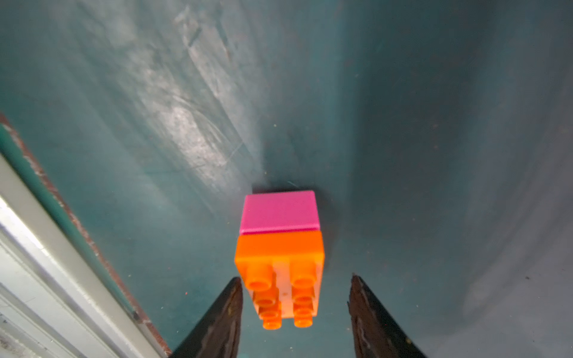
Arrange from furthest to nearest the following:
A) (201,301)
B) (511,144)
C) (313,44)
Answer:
(201,301), (511,144), (313,44)

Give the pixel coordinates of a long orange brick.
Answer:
(278, 251)

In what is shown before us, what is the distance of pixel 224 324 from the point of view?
0.070m

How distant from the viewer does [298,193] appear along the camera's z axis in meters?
0.088

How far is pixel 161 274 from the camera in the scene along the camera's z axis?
0.120m

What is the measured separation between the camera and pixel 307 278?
0.234 feet

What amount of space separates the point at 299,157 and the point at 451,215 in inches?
3.68

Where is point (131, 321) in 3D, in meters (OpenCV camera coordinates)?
(-0.118, 0.102, 0.152)

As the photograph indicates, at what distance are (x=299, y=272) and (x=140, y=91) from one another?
3.35 inches

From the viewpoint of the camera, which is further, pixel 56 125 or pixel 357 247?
pixel 357 247

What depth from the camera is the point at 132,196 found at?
9.5 centimetres

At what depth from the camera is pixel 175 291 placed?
12.9cm

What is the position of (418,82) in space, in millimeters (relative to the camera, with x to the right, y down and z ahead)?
(51, -35, 78)

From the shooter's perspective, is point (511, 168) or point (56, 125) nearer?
point (56, 125)

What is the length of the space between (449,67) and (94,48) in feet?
0.419

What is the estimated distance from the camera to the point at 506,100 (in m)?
0.083

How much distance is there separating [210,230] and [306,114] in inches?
2.91

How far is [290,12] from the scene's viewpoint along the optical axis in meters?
0.066
